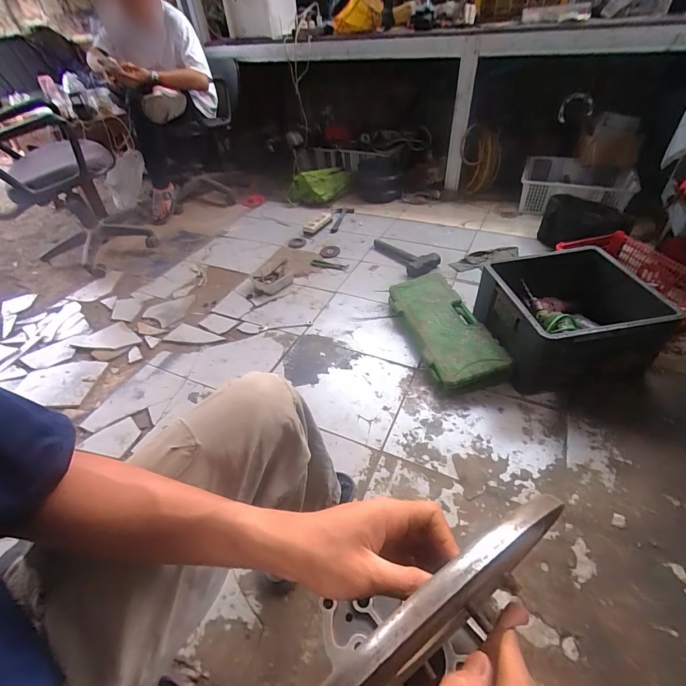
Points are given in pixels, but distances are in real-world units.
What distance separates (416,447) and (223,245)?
129.0 cm

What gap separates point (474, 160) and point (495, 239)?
21.70 inches

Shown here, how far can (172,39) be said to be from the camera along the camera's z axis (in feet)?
4.53

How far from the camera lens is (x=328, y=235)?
1.72 meters

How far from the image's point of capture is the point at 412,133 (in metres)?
2.17

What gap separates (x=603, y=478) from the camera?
808mm

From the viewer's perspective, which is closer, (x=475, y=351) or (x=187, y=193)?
(x=475, y=351)

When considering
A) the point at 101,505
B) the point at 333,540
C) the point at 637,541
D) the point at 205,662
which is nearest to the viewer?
the point at 333,540

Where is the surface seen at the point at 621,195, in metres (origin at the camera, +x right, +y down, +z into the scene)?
(1.199, -0.635, 1.552)

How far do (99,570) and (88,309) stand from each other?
4.316 feet

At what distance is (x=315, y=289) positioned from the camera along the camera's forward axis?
1.44m

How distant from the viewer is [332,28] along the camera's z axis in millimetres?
1446

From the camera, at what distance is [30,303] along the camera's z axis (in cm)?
143.4

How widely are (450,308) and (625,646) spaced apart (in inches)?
33.61

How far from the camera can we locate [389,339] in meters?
1.19

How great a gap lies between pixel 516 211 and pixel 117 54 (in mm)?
1801

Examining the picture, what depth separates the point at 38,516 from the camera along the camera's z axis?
28.3 centimetres

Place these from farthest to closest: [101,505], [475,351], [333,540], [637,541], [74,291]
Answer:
1. [74,291]
2. [475,351]
3. [637,541]
4. [101,505]
5. [333,540]

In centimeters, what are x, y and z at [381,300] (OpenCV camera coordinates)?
(14.3, -15.8, 134.1)

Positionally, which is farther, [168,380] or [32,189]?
[32,189]

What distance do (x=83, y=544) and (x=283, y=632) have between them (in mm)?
505

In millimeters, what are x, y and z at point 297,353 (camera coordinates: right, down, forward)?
(-145, 33, 1159)

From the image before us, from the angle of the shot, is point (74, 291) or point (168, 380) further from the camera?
point (74, 291)
